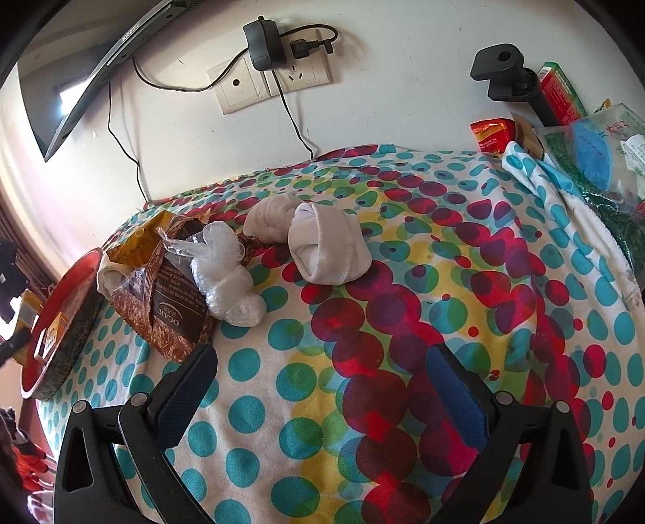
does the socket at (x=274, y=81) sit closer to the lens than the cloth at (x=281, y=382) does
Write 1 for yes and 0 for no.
0
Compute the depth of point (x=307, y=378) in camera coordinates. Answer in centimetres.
It's 13.4 cm away.
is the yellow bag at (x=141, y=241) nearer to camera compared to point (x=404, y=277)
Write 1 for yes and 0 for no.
0
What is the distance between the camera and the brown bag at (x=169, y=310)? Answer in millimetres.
Estimated at 147 mm.
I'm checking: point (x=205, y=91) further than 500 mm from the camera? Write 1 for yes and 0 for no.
0
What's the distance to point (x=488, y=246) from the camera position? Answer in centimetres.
About 16.1 cm from the camera.
